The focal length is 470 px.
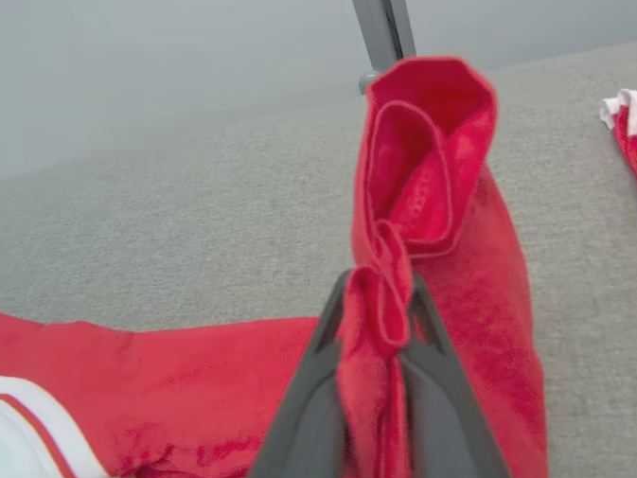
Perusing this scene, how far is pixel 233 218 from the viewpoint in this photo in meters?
0.299

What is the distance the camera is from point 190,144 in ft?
1.378

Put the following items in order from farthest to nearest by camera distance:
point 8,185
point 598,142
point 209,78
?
point 209,78
point 8,185
point 598,142

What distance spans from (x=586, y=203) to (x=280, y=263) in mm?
157

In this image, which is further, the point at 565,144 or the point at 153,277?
the point at 153,277

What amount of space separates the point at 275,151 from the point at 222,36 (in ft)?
1.278

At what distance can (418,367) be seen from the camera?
74mm

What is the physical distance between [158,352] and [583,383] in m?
0.180

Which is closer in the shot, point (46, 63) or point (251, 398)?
point (251, 398)

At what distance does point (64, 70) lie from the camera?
2.468ft

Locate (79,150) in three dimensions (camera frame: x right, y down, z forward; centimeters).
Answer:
(-41.1, -15.4, 87.2)

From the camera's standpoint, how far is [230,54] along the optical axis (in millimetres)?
678

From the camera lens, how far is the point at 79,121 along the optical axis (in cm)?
82.4

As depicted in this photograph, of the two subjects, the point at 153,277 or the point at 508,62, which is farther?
the point at 508,62

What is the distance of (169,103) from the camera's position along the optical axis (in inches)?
29.91

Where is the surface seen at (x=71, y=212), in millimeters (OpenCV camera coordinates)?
(-190, -20, 388)

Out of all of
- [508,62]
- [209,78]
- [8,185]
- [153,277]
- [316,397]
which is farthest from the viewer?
[209,78]

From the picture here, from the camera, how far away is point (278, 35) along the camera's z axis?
64.5 centimetres

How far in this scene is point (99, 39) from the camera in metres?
0.701

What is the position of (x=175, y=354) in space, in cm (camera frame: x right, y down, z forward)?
(-6.4, 5.2, 21.7)

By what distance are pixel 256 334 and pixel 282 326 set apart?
12 mm

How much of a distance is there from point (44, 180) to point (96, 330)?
29.4 cm

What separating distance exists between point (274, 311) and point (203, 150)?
208 mm
